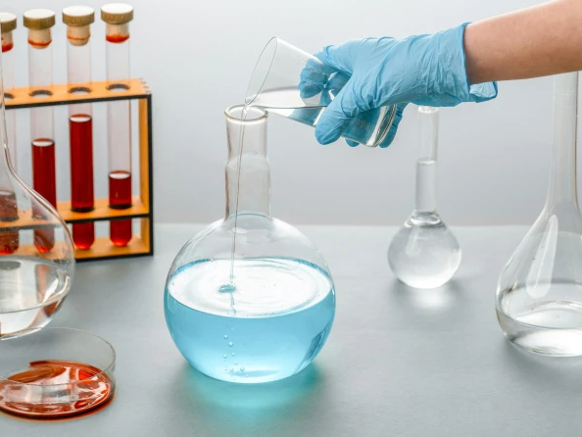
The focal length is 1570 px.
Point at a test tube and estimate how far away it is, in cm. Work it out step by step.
Pixel: (80, 120)
Endpoints: (78, 6), (82, 249)
Size in pixels = √((82 - 78)² + (249 - 6)²) = 243 px
Physical size ≈ 19.4 cm
Distance from the camera = focal length × physical size / size in pixels = 1570 × 19.4 / 243 = 125.3 cm
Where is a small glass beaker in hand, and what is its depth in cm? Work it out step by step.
Pixel: (309, 92)
Endpoints: (256, 67), (385, 131)
Size in pixels = √((385 - 256)² + (131 - 67)²) = 144 px
Physical size ≈ 10.2 cm
Distance from the camera = focal length × physical size / size in pixels = 1570 × 10.2 / 144 = 111.2 cm
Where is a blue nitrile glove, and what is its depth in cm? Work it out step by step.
Pixel: (390, 78)
Endpoints: (302, 94), (494, 82)
Size in pixels = √((494 - 302)² + (94 - 82)²) = 192 px
Physical size ≈ 13.8 cm
Distance from the camera = focal length × physical size / size in pixels = 1570 × 13.8 / 192 = 112.8 cm
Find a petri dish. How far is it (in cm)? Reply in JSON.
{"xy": [49, 373], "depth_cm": 108.3}
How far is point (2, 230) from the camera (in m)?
1.137
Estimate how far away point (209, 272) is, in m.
1.091
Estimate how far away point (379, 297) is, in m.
1.212
